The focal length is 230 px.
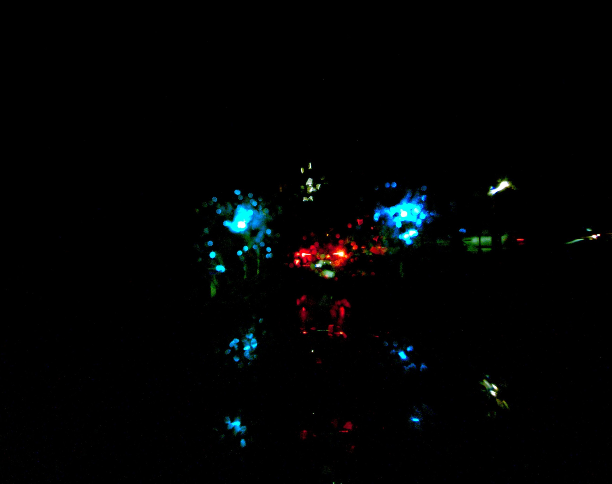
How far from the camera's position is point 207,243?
30.4m

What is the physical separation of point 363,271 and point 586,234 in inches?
1586

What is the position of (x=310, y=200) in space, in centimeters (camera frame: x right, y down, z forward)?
(3, -525, 3069)

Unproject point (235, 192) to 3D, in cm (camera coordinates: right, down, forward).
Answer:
(-615, -389, 1888)

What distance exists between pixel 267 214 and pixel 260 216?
103 cm

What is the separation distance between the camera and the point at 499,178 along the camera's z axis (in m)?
15.1

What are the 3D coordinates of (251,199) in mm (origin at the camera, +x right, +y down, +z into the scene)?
(-8126, -5576, 31561)

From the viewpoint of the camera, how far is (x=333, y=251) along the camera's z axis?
8418mm

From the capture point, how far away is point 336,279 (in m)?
8.74

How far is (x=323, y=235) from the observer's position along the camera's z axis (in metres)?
30.7

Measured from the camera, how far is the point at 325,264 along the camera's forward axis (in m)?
8.36

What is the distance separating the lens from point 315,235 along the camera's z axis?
3083cm

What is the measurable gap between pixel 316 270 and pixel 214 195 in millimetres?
17101

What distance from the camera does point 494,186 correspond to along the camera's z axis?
50.4 feet

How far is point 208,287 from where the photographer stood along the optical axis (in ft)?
24.7

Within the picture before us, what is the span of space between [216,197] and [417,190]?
18.9 meters
